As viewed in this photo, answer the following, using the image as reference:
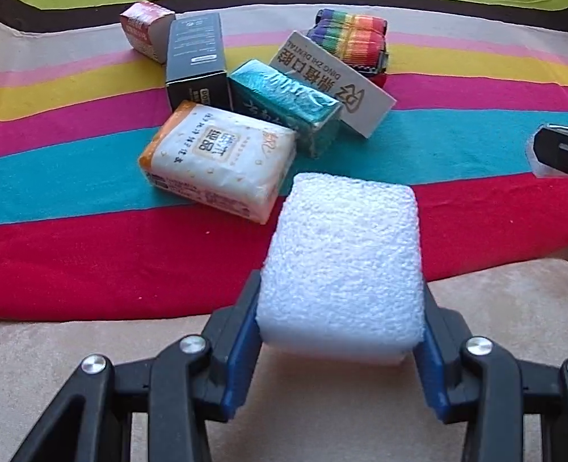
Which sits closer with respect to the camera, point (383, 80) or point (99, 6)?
point (383, 80)

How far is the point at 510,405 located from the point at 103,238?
19.6cm

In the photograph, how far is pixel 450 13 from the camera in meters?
0.311

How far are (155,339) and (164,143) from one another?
0.098 metres

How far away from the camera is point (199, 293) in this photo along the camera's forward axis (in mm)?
167

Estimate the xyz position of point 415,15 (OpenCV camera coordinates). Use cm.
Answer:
(13.4, -22.7, 30.0)

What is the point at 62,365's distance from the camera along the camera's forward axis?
5.31 inches

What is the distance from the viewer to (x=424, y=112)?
0.740 ft

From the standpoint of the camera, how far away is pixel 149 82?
9.52 inches

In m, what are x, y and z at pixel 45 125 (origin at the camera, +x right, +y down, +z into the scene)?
(-0.195, -0.075, 0.224)

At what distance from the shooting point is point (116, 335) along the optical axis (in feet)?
0.511

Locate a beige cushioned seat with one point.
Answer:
(310, 407)

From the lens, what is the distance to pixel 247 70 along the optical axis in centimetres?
19.7

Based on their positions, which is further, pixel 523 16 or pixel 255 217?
pixel 523 16

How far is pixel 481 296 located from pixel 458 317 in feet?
0.206

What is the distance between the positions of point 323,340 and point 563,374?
63 mm

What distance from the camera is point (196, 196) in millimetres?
180

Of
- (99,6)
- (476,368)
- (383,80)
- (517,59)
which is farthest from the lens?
(99,6)
